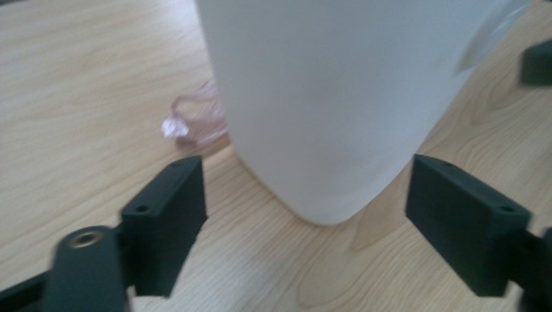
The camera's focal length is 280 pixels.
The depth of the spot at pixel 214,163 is 200 mm.
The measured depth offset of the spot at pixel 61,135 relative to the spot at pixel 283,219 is 39 mm.
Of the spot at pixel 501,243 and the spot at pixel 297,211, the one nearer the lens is the spot at pixel 501,243.
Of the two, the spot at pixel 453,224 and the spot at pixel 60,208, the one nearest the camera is the spot at pixel 453,224.
